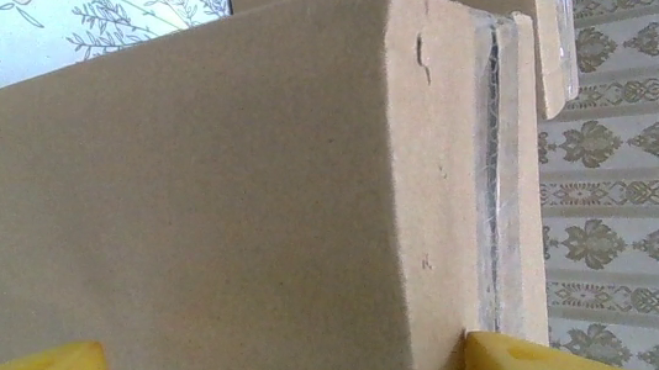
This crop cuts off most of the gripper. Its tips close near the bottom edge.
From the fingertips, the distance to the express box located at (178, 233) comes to 3 centimeters.
